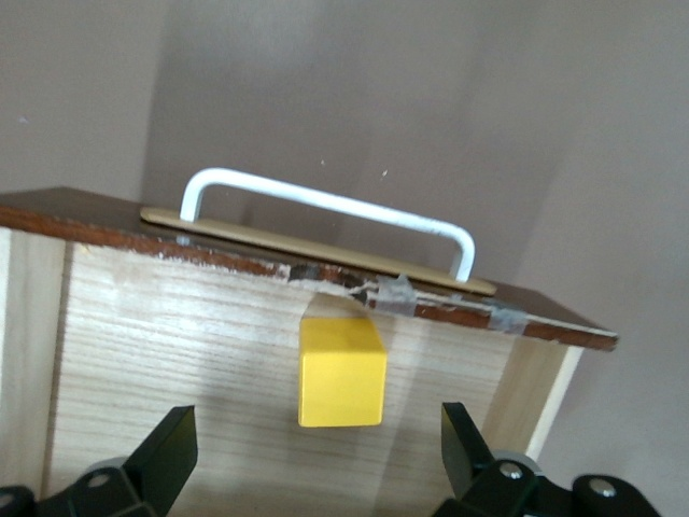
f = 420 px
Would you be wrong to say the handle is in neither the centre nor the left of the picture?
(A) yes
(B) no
A
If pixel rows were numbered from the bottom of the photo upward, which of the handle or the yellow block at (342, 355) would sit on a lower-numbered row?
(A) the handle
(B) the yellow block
B
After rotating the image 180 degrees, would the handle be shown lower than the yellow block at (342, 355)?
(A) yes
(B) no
A
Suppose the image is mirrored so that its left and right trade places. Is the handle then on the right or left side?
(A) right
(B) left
A
